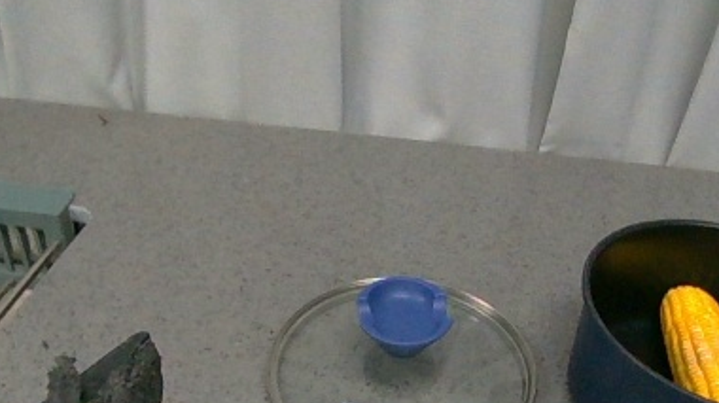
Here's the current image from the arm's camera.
The gap between the jaw tips and the corn at (x=714, y=364) is about 0.362 m.
